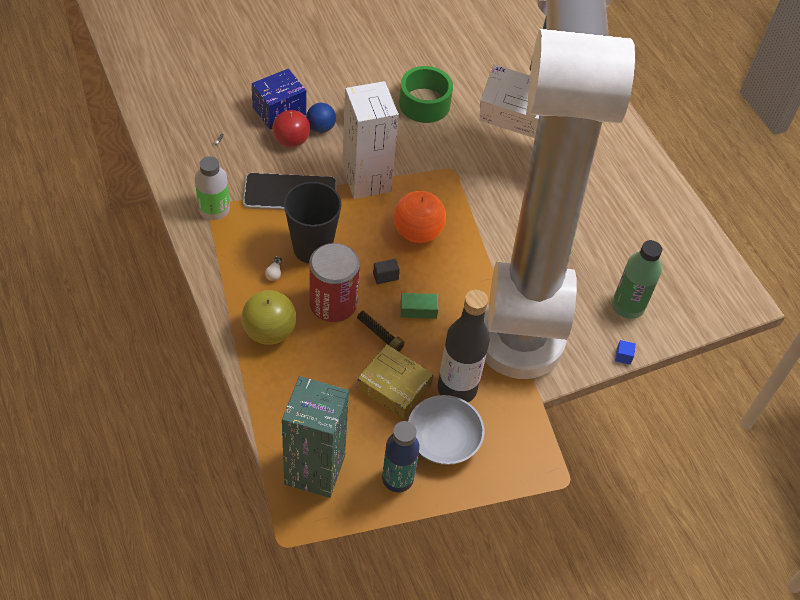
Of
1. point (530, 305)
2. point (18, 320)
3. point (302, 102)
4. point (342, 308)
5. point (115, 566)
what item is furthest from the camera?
point (18, 320)

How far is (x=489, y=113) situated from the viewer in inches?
72.18

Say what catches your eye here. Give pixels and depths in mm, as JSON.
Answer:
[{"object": "block", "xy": [419, 305], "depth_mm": 1720}]

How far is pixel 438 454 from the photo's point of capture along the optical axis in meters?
1.60

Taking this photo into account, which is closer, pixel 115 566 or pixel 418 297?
pixel 418 297

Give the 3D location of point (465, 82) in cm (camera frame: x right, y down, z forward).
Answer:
(11.9, -39.4, 203.8)

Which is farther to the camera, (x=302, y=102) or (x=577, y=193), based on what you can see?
(x=302, y=102)

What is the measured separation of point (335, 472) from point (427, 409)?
0.582 feet

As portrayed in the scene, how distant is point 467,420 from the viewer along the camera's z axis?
5.345 ft

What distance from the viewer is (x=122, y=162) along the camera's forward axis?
264.8 centimetres

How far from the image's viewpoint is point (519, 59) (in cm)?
208.1

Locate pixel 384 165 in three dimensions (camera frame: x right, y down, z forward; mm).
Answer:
(-25, -217, 1816)

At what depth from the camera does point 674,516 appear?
94.59 inches

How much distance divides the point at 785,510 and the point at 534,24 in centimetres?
117.1

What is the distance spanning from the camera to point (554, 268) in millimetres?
1544

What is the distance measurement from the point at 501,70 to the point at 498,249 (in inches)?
11.28

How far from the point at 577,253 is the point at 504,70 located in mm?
318

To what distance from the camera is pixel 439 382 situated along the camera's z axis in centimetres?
164.9
